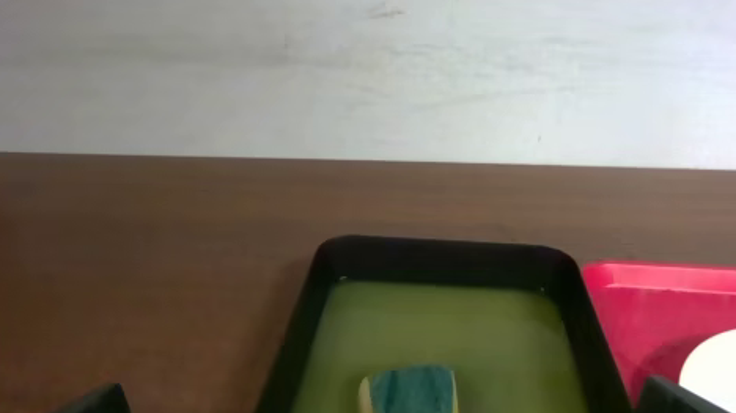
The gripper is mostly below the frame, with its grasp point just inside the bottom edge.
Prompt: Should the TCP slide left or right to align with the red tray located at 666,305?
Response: Right.

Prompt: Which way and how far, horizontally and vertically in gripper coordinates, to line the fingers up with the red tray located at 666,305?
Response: Right by 21.0 centimetres, down by 14.9 centimetres.

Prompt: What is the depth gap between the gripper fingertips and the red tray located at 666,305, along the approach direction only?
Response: 24.7 centimetres.

